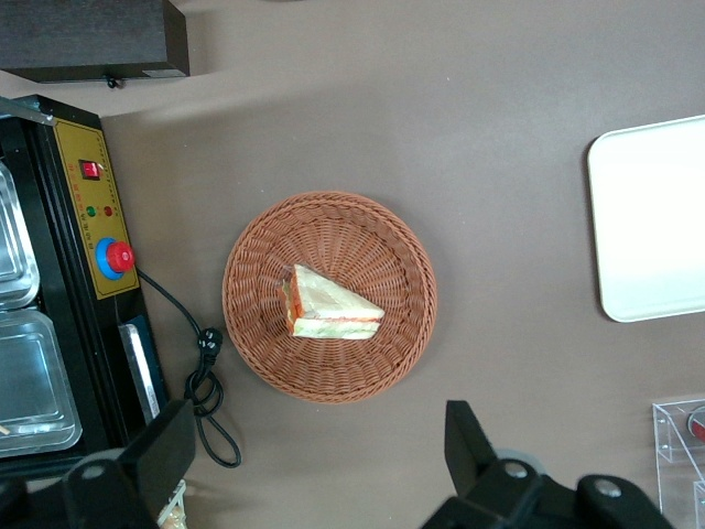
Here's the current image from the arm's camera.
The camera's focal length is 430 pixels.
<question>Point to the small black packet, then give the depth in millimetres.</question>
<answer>I can't answer that: there isn't a small black packet in the photo.</answer>
